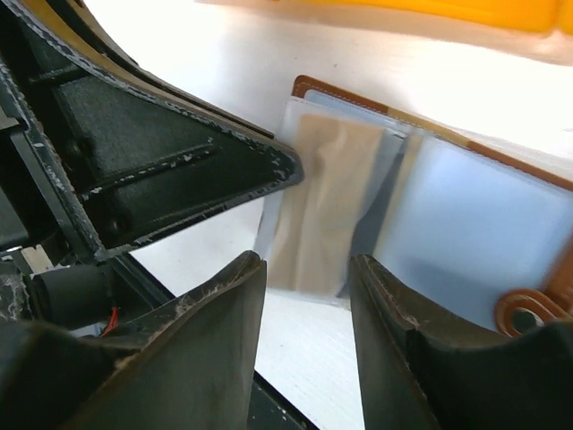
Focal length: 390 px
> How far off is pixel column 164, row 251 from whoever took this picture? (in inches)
13.7 inches
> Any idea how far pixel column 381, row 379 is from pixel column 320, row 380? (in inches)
6.3 inches
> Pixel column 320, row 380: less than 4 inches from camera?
no
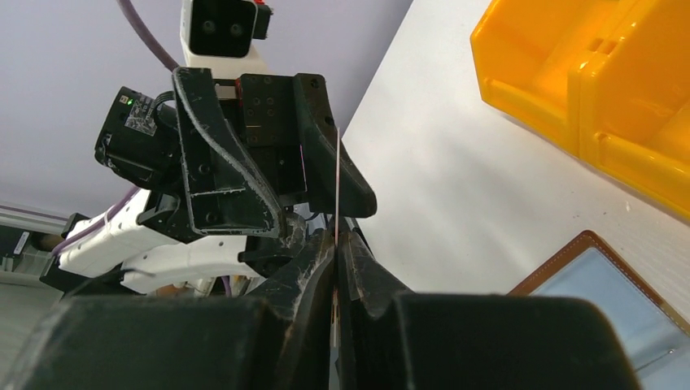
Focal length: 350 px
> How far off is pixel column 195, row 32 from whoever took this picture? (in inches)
9.1 inches
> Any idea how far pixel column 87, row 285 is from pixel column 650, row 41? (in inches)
23.6 inches
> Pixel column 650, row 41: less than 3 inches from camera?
no
